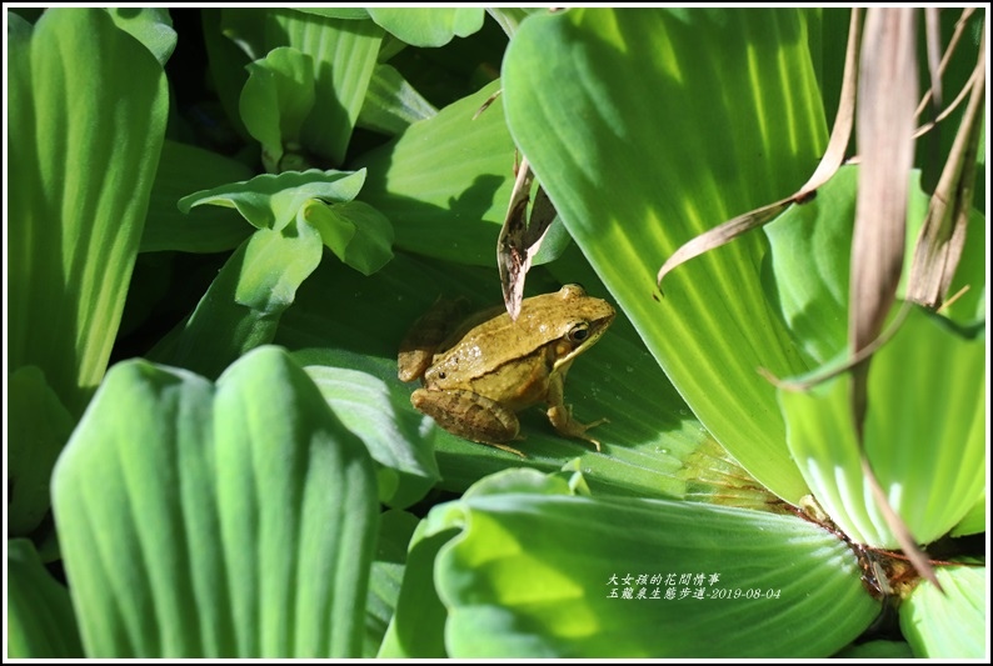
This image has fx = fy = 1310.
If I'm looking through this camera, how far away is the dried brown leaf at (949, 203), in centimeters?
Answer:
23
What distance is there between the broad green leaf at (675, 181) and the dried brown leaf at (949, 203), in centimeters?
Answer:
5
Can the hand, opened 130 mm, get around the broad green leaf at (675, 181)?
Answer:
Yes.
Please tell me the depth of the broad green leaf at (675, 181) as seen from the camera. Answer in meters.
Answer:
0.25
